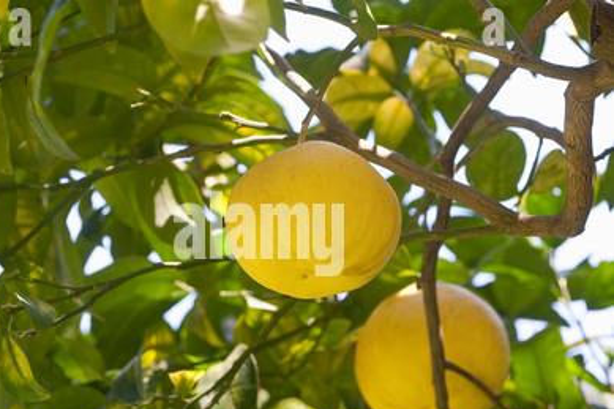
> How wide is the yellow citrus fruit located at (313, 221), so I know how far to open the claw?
I'd say 11.5 cm.
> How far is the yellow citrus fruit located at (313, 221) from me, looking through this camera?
It's roughly 93.2 cm from the lens.
